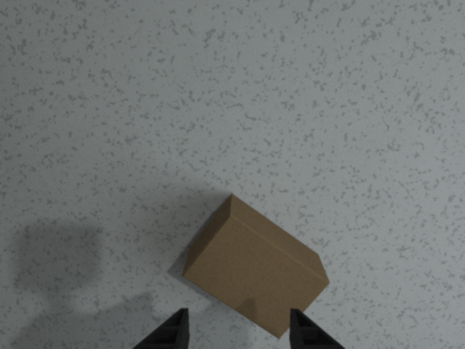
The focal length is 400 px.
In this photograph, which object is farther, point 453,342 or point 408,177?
point 453,342

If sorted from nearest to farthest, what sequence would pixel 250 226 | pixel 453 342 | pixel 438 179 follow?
pixel 250 226 → pixel 438 179 → pixel 453 342

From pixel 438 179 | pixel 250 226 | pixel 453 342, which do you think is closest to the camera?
pixel 250 226

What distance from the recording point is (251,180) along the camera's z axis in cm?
24.1

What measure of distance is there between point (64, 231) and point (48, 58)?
0.11 meters

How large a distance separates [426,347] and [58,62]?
0.30 meters

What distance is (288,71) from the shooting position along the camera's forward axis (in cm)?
22.3

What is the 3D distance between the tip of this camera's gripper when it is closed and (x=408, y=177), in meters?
0.14

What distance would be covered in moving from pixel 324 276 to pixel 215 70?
0.13 meters

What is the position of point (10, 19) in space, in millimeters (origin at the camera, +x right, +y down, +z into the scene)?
(-123, -86, 220)

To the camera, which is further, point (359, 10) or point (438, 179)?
point (438, 179)

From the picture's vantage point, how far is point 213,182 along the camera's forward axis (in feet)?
0.79

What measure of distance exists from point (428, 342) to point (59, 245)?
254 mm

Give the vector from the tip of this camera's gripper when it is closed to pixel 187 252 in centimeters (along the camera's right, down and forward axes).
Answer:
(-3.2, -1.7, 7.6)

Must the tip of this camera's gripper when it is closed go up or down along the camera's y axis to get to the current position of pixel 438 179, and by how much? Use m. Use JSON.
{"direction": "up", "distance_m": 0.064}

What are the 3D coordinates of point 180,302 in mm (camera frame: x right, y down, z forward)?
(-35, 85, 264)

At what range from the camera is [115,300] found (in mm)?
265

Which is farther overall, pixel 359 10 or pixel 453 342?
pixel 453 342

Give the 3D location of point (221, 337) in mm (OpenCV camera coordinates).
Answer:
(-7, 112, 271)

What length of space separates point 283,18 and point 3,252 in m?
0.23

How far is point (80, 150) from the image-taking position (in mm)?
239

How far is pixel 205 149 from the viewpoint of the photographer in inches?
9.31

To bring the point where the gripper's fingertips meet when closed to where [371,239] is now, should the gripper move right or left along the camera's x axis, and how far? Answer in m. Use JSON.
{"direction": "right", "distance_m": 0.085}

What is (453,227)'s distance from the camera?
24.6 centimetres

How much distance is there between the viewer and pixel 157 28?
21.9 cm

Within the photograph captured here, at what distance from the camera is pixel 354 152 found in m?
0.23

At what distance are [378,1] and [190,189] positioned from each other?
0.15 meters
